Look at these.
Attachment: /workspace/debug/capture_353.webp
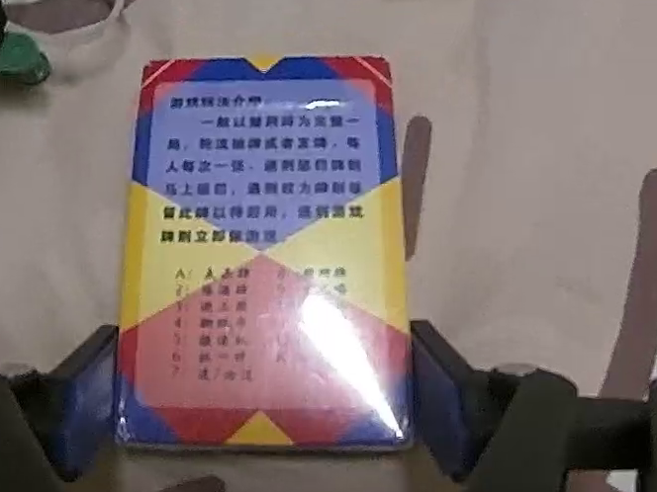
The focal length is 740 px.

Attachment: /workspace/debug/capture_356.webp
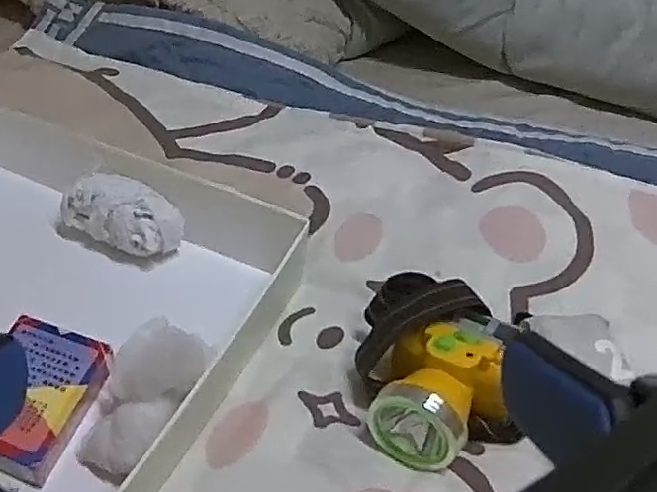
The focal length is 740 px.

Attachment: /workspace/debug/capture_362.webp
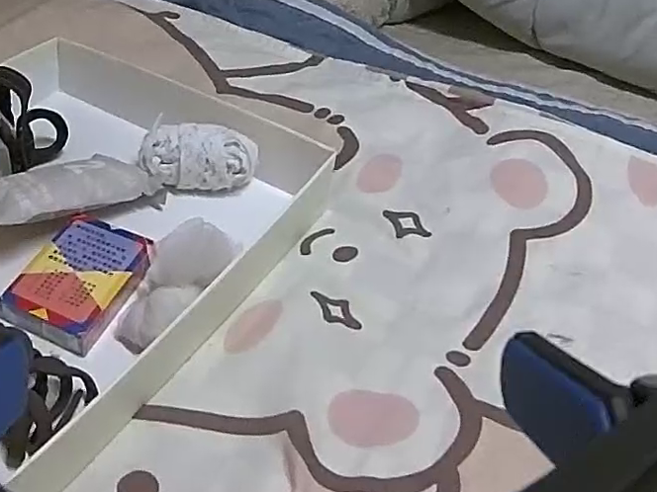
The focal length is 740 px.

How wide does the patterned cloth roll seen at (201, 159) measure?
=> 49 mm
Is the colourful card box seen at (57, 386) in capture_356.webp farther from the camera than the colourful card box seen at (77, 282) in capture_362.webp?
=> No
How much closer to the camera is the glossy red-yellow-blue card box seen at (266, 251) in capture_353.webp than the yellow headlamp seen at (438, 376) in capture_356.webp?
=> 207 mm
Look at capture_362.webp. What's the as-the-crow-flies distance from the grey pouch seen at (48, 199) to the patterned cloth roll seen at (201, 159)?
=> 111 mm
